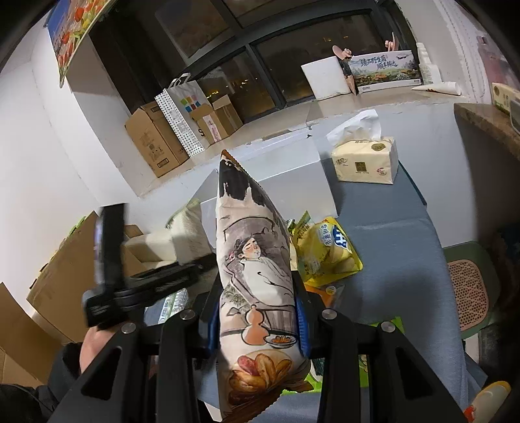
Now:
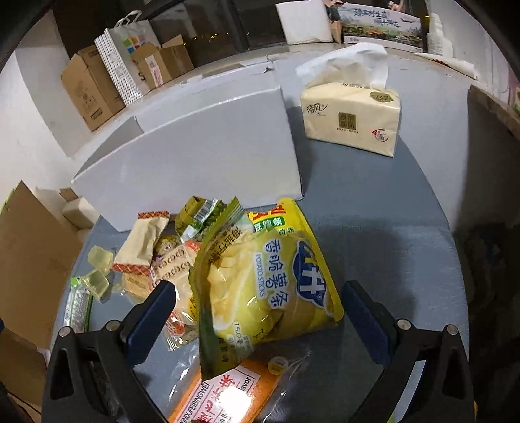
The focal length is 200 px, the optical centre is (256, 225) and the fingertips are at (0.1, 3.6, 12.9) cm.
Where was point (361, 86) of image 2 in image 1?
[367, 140]
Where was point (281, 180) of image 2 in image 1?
[325, 207]
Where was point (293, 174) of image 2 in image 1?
[331, 205]
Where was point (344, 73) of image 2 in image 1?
[355, 135]
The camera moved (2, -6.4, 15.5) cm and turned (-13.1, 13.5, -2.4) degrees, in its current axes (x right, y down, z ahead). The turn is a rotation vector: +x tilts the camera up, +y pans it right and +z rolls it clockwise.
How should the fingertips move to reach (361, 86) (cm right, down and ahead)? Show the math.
Same point in image 1: (367, 140)
Lens distortion: large, but it mostly cancels out here
Without the rotation = (367, 140) rotated by (13.1, -13.5, 2.4) degrees = (325, 96)
Shift in x = 325 - 361 = -36 px
Pixels from centre = 325 - 256 = 69 px
Depth = (focal length · move right - pixels from centre · move ahead) / shift = (200 · 2 - 69 · 15.5) / (-36) = (400 - 1069.5) / (-36) = -669.5 / (-36) = 18.6 cm
Right of the camera ≈ 13.7 cm
Down from the camera ≈ -18.1 cm
Offset = (right, down, depth) - fingertips = (13.7, -18.1, 18.6) - (0.1, 3.6, 12.9) = (13.6, -21.7, 5.7) cm
Between the fingers? no
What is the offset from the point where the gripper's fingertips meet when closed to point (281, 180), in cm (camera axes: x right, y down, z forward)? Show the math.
Same point in image 1: (325, 207)
Lens distortion: too large to triangulate
Depth ≈ 18.6 cm
Right of the camera = (x - centre x) · depth / focal length = (281 - 256) · 18.6 / 200 = 2.3 cm
Down from the camera = (y - centre y) · depth / focal length = (180 - 225) · 18.6 / 200 = -4.2 cm
Offset = (right, down, depth) - fingertips = (2.3, -4.2, 18.6) - (0.1, 3.6, 12.9) = (2.2, -7.8, 5.7) cm
Between the fingers? no
